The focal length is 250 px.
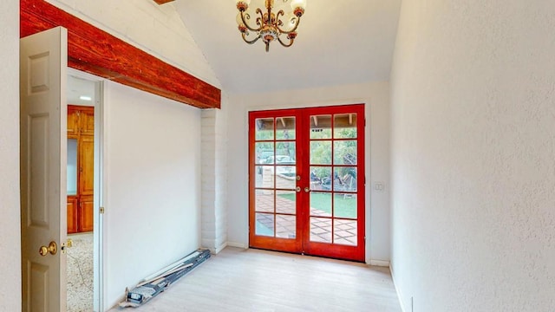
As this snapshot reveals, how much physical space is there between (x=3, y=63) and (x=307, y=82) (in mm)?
2979

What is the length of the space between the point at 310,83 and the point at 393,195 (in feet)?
6.05

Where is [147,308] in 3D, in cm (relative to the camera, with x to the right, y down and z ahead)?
(-121, 142, 230)

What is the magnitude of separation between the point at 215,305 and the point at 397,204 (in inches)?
82.0

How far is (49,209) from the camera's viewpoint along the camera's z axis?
4.22 ft

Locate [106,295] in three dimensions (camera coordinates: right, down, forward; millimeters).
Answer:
(-1572, 1285, 2260)

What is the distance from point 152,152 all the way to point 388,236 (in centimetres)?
311

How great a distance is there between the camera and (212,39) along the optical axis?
3094 mm

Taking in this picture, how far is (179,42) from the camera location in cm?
285

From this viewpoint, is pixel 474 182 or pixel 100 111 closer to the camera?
pixel 474 182

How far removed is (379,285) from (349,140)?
70.8 inches

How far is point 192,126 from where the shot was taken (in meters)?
3.54

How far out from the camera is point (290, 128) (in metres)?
3.70

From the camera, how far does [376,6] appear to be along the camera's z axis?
8.14 ft

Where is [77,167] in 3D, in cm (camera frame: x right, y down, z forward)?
(-366, 21, 451)

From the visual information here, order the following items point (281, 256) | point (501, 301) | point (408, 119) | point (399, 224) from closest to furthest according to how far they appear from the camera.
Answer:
point (501, 301), point (408, 119), point (399, 224), point (281, 256)

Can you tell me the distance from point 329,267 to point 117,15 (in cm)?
352

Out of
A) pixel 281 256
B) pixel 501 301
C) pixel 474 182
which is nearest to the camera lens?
pixel 501 301

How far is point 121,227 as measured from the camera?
95.2 inches

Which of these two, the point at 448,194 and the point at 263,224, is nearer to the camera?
the point at 448,194

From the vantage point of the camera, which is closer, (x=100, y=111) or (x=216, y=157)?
(x=100, y=111)

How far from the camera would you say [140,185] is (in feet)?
8.71

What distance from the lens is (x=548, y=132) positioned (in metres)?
0.55
